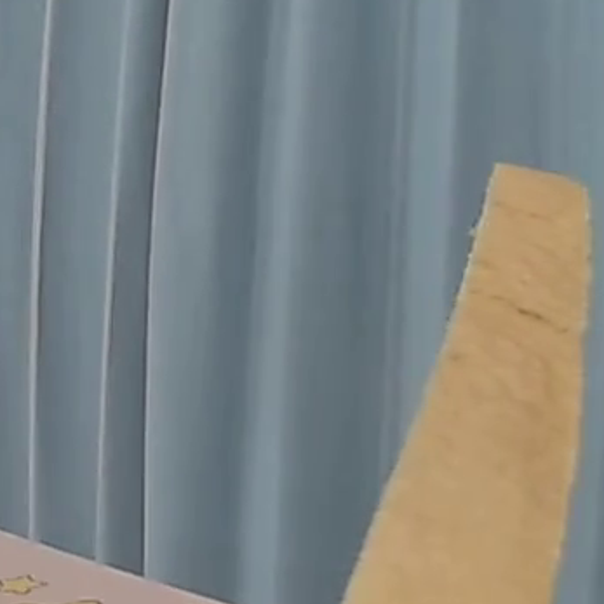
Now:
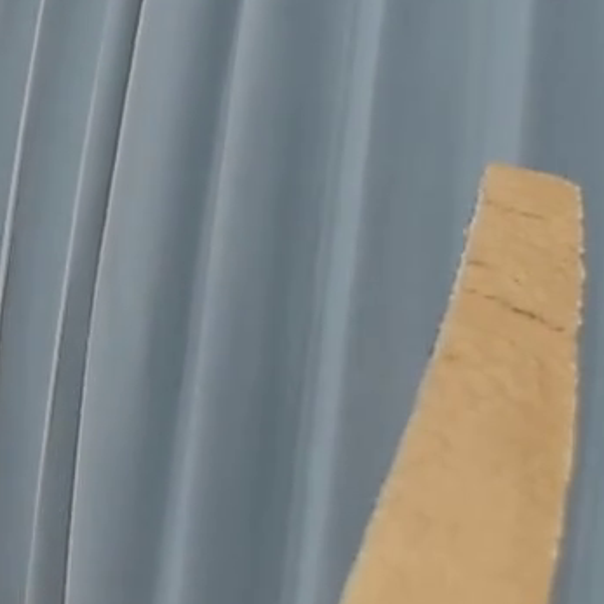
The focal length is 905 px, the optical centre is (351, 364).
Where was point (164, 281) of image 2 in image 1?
[227, 189]
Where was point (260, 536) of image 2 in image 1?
[355, 447]
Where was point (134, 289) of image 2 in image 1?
[196, 200]
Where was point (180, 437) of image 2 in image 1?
[257, 351]
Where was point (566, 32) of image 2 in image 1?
out of view
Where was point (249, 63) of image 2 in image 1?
out of view
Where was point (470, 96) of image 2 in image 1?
out of view
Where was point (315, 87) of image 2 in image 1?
out of view
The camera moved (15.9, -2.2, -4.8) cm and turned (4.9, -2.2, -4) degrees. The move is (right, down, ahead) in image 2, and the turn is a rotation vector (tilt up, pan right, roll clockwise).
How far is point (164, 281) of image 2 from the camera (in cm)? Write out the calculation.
Same point in image 1: (227, 189)
Lens distortion: small
Without the rotation = (227, 189) rotated by (-4.9, 2.2, 4) degrees = (273, 262)
Parallax in x = 273 - 164 = 109 px
Pixels from centre = 273 - 351 = -78 px
Depth = (focal length · move right - pixels from centre · move ahead) / parallax = (905 · 15.9 - (-78) · (-4.8)) / 109 = (14389.5 - 374.4) / 109 = 14015.1 / 109 = 128.6 cm
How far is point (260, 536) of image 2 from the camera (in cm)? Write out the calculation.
Same point in image 1: (355, 447)
Lens distortion: small
Without the rotation = (355, 447) rotated by (-4.9, 2.2, 4) degrees = (381, 527)
Parallax in x = 381 - 260 = 121 px
Pixels from centre = 381 - 351 = 30 px
Depth = (focal length · move right - pixels from centre · move ahead) / parallax = (905 · 15.9 - 30 · (-4.8)) / 121 = (14389.5 - (-144)) / 121 = 14533.5 / 121 = 120.1 cm
